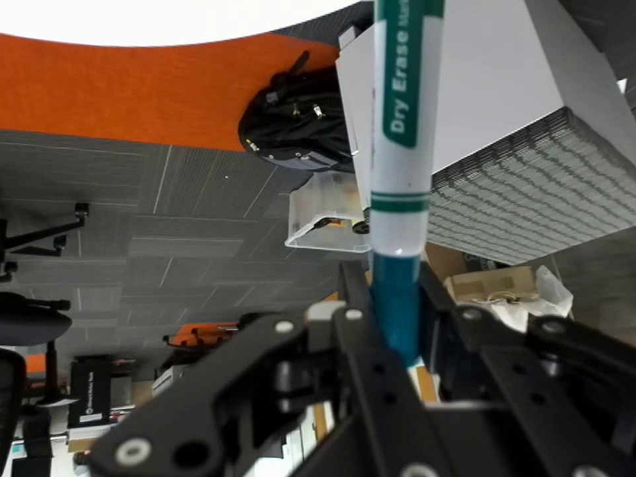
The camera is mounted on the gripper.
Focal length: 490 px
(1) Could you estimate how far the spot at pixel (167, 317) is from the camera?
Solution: 4395 millimetres
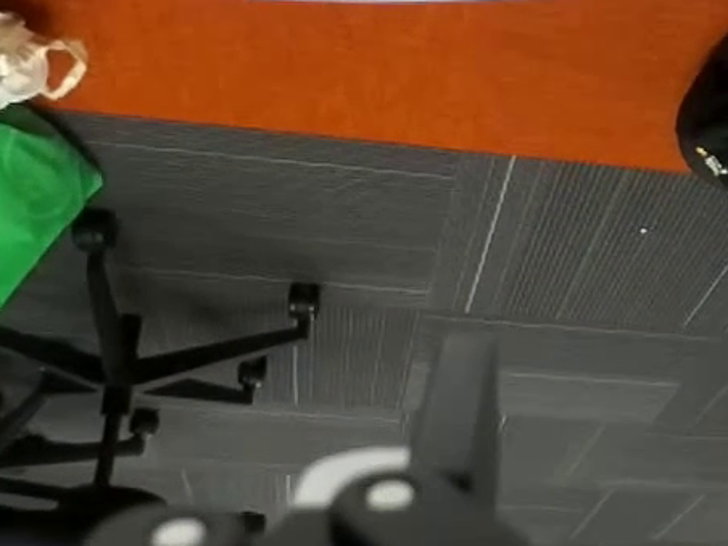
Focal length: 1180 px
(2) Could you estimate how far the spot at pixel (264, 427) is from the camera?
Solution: 3131 millimetres
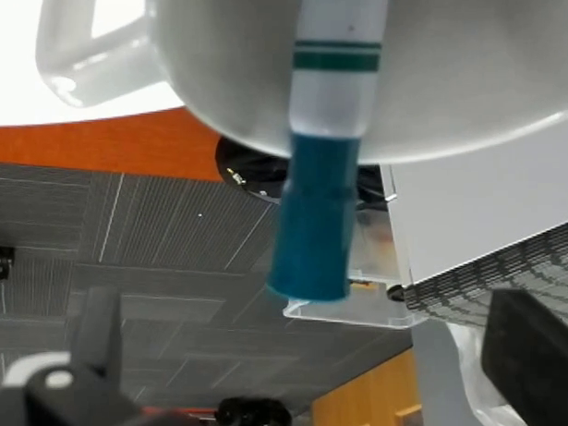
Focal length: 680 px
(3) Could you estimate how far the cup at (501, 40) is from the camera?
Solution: 141 millimetres
